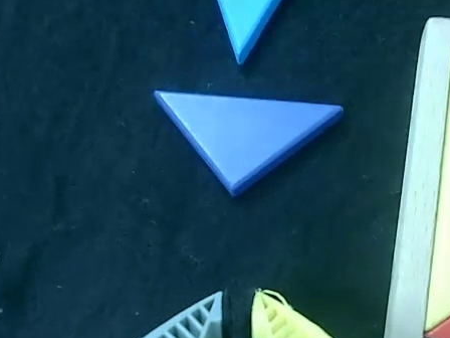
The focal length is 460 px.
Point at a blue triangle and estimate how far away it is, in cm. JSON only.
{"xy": [243, 136], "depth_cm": 15.1}
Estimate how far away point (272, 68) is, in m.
0.166
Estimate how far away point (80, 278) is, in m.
0.155
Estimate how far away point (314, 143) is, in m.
0.158
